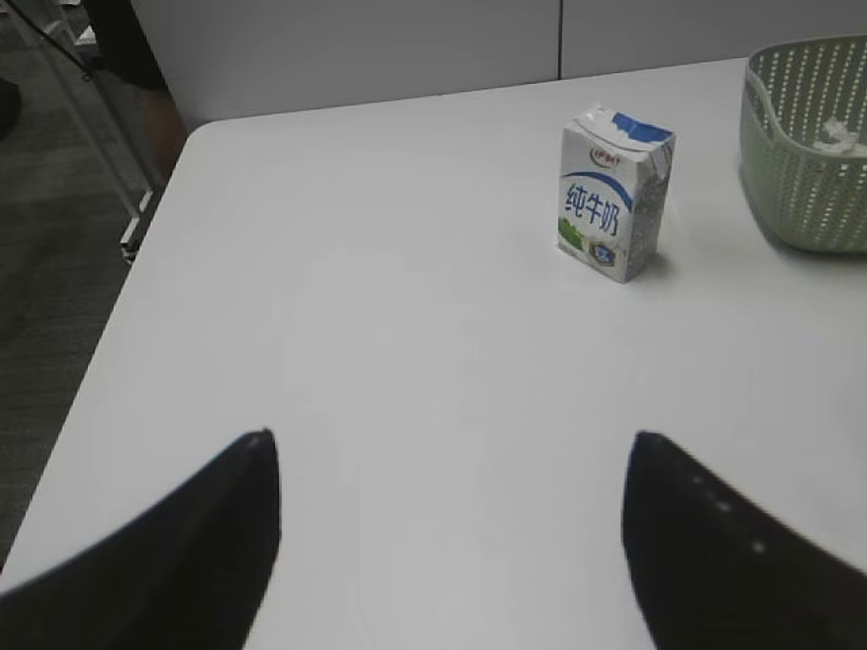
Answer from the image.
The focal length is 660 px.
### Let me check the distance from the white-and-blue small carton @ (614,197) to the basket @ (810,152). (in inches) Round it.
5 inches

### How far back from the lens is the white-and-blue small carton (inches)? Round it.
17 inches

### Quick question, how long is the white-and-blue small carton (inches)? Round it.
4 inches

### Across, is the white-and-blue small carton bigger than 5 inches? Answer yes or no.
no

### How far from the camera would you say the basket is (inches)? Round it.
17 inches

